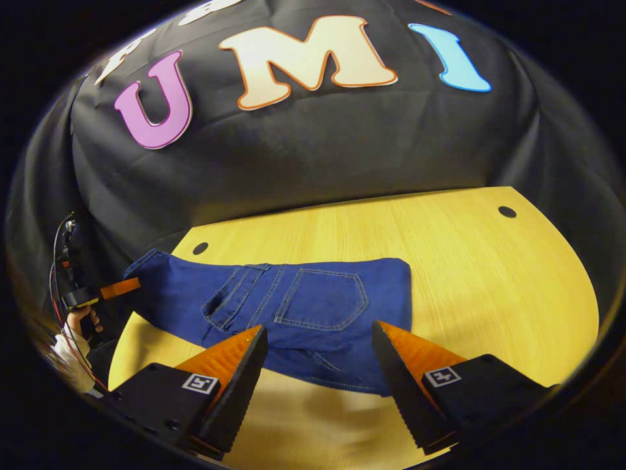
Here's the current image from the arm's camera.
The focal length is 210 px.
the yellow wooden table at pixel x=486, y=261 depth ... 29.5 centimetres
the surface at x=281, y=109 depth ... 37.9 centimetres
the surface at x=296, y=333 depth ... 26.1 centimetres
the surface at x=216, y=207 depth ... 58.7 centimetres
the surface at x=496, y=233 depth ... 34.0 centimetres
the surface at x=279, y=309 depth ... 29.2 centimetres
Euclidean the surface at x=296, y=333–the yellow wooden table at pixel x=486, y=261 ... 37.2 centimetres
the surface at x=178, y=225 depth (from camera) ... 64.1 centimetres
